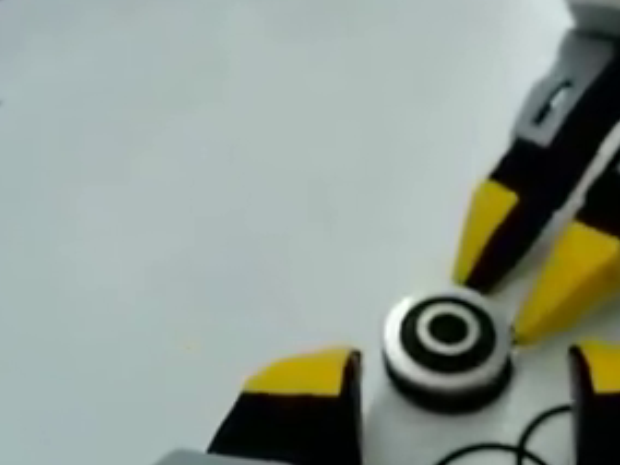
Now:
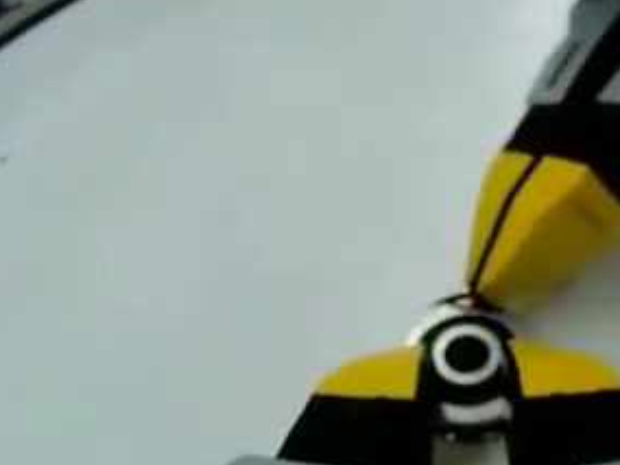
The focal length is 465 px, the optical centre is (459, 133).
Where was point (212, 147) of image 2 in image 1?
[215, 123]
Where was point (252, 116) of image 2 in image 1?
[255, 101]
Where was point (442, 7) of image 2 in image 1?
[442, 29]
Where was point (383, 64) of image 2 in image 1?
[383, 72]
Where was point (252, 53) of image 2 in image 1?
[257, 43]
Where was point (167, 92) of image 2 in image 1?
[170, 66]
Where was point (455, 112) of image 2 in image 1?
[448, 125]
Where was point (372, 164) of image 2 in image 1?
[369, 160]
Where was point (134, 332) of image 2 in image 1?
[124, 283]
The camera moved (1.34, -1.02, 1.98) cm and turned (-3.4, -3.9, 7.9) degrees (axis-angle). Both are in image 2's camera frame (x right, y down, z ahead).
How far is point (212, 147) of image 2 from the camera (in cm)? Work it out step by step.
In image 1: (215, 123)
Lens distortion: too large to triangulate
Estimated depth ≈ 24.6 cm
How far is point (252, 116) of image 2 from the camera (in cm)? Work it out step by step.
In image 1: (255, 101)
Lens distortion: too large to triangulate
Estimated depth ≈ 27.1 cm
